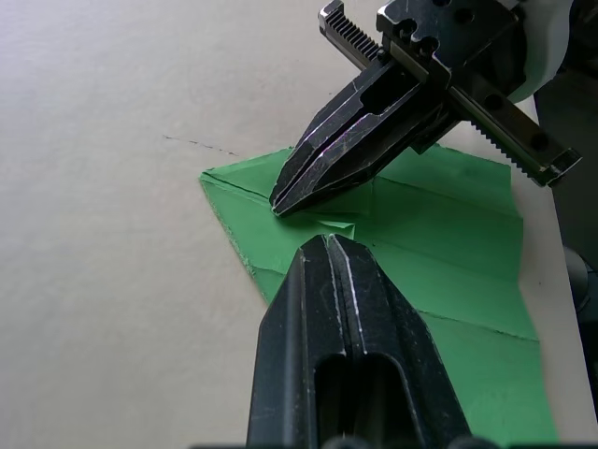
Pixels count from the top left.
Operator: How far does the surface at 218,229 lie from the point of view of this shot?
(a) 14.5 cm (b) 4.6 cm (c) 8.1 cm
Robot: (a)
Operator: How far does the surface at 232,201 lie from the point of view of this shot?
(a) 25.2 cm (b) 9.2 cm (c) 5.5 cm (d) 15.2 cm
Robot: (d)
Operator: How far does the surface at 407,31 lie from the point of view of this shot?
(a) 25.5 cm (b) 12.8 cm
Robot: (b)
